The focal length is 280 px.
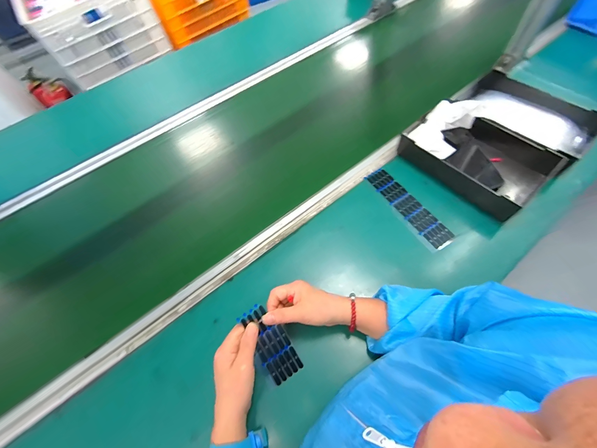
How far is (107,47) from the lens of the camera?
1.240m

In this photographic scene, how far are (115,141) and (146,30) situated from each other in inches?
20.63

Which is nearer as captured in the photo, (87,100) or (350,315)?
(350,315)

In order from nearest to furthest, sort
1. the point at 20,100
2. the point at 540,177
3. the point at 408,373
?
the point at 408,373
the point at 540,177
the point at 20,100

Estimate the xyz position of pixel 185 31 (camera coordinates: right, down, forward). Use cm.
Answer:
(-58.7, -99.7, 144.7)

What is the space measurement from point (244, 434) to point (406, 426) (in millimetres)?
218

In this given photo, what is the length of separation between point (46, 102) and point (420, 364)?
2.107m

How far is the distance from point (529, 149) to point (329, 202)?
40.3 centimetres

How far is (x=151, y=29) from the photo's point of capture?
128.3 cm

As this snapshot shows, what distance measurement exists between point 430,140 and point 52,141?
1.345 m

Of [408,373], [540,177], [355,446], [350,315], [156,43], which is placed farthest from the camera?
[156,43]

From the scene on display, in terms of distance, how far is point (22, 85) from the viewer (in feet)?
5.184

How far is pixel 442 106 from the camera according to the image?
58.9cm

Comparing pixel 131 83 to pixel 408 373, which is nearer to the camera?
pixel 408 373

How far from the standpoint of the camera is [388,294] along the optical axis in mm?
396

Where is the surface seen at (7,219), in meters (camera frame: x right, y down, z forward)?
(-0.676, -0.010, 0.649)

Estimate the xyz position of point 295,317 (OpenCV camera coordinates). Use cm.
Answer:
(-0.4, 13.2, 39.2)

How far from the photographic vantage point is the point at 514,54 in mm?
706

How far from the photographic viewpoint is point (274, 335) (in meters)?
0.407

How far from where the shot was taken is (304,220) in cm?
54.6

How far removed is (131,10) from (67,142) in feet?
2.093

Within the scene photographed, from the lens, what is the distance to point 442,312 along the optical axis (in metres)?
0.376
